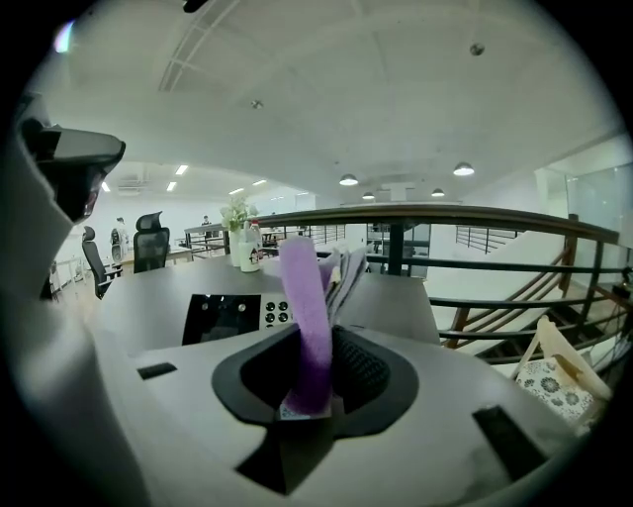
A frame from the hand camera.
Input: Which of these is closer to the viewer: the spot at (411, 310) or the spot at (357, 230)?
Output: the spot at (411, 310)
Input: How far off is the spot at (257, 153) from whoever took this picture?
Output: 2.97 metres
Input: What distance separates the spot at (290, 162) from the camera?
Output: 3.75 metres
Input: So how far away from us is the spot at (387, 168) in this picture?
Output: 4.82 metres
Input: Say the depth of the spot at (268, 161).
Output: 3.28 metres
Input: What depth would a depth sensor at the camera report for the spot at (379, 129)?
Output: 2.93 metres
Input: distance the spot at (379, 129) and the spot at (357, 230)
Output: 5.16 metres
Input: Can you estimate how far the spot at (411, 310) is from the spot at (290, 162)?
Output: 4.39 metres
